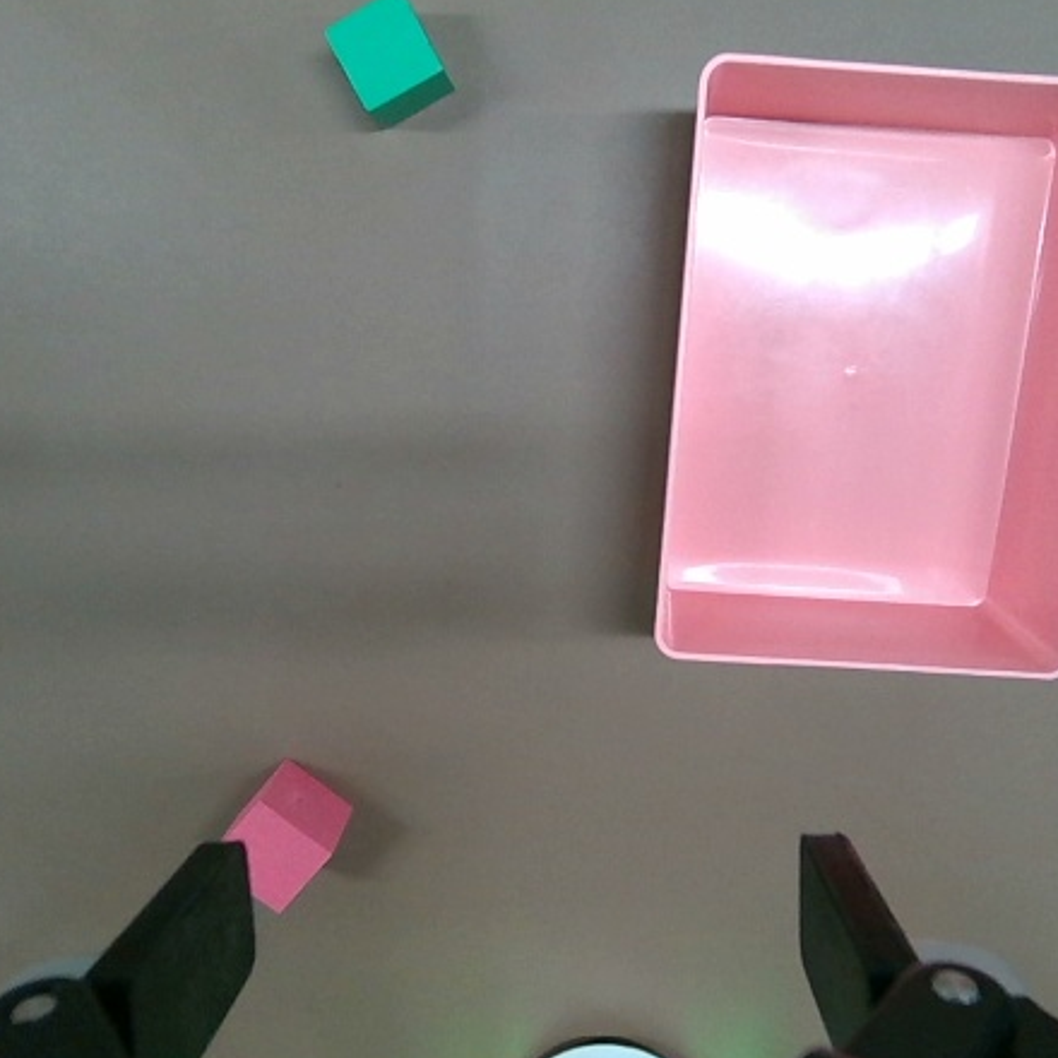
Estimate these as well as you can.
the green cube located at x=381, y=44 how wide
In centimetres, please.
4.9 centimetres
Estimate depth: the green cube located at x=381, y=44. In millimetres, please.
502 millimetres
